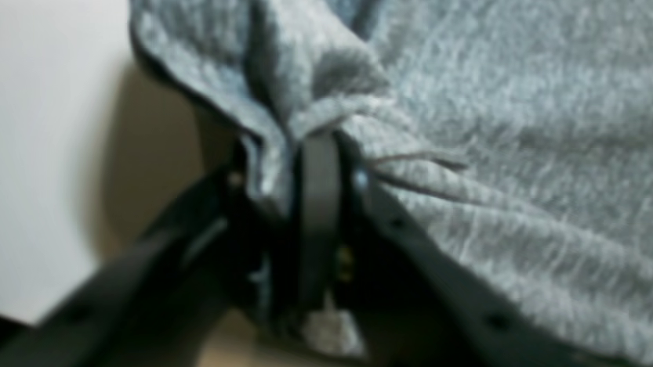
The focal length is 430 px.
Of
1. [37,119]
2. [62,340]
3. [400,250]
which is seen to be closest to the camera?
[62,340]

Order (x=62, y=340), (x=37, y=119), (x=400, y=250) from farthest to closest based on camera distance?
(x=37, y=119) → (x=400, y=250) → (x=62, y=340)

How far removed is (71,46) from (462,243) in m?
0.154

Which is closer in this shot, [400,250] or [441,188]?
[400,250]

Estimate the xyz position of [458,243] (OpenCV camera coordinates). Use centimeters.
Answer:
(4.5, 2.1, 15.3)

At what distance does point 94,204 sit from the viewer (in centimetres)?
14.4

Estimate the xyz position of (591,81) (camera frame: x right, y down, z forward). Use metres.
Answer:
(0.099, -0.038, 0.169)

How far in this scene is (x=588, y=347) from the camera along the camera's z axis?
162 mm

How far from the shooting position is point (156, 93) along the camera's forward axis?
0.148 meters

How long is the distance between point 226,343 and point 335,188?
0.086 m

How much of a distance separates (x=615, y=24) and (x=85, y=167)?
20.6 cm

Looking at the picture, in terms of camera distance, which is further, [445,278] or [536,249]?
[536,249]

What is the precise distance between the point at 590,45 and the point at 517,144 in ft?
0.165

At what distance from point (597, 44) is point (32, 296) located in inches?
8.97

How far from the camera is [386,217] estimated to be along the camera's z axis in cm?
9.0

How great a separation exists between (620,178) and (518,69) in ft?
0.187

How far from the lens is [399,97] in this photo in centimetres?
15.4

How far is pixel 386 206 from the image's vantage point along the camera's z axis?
0.311 ft

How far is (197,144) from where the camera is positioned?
0.494ft

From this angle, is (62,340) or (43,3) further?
(43,3)

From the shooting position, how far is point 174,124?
0.149 metres

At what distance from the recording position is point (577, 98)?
16.7 centimetres

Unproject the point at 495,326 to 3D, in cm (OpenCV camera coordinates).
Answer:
(2.4, 2.1, 6.4)
